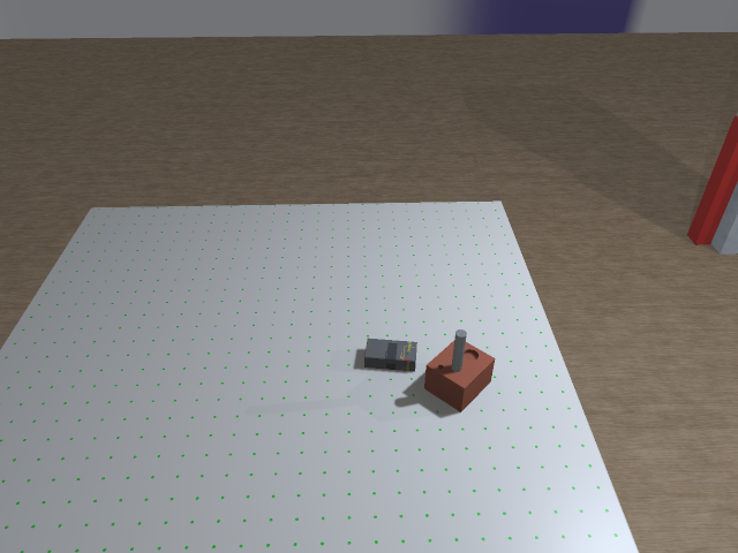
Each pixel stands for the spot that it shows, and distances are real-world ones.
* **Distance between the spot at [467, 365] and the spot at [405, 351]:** 9 cm
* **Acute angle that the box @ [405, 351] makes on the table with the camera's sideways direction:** 6 deg
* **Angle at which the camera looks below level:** 38 deg
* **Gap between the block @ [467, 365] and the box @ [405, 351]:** 3 cm
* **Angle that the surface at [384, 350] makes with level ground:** 0 deg
